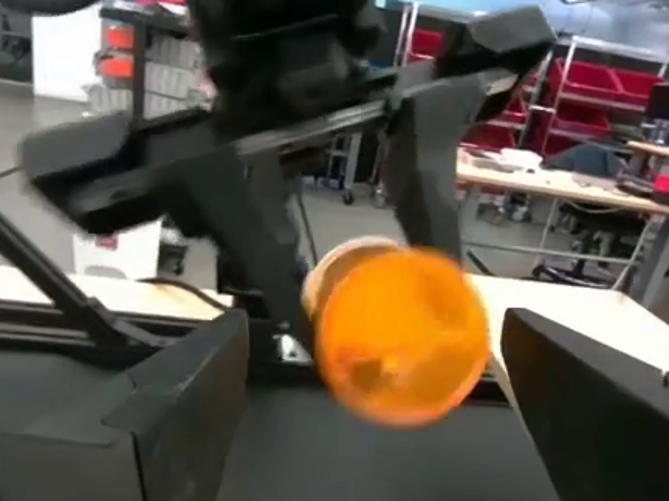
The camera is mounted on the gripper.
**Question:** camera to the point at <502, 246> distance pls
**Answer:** 3.38m

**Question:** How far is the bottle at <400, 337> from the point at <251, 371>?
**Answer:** 0.42m

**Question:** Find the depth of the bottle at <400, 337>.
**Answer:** 0.12m

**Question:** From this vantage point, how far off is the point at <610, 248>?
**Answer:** 3.13m

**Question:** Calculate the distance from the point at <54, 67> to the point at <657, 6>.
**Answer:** 5.81m

